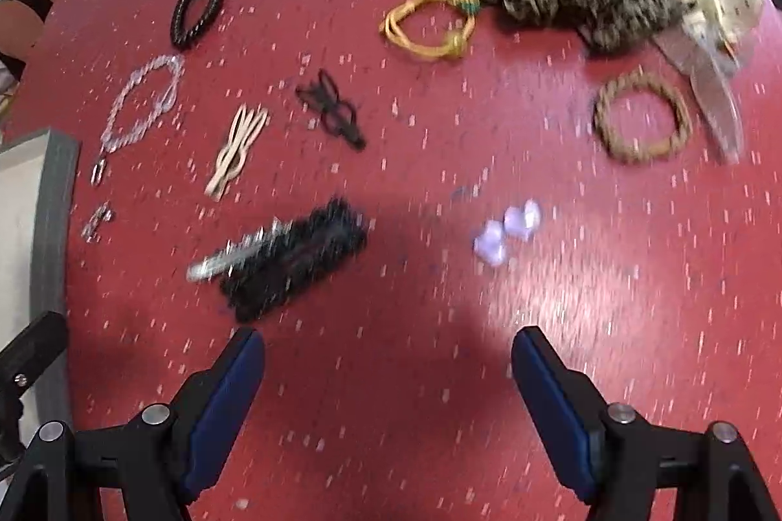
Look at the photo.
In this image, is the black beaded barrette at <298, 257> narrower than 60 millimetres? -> yes
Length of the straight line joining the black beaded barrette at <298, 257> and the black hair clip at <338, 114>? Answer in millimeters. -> 76 millimetres
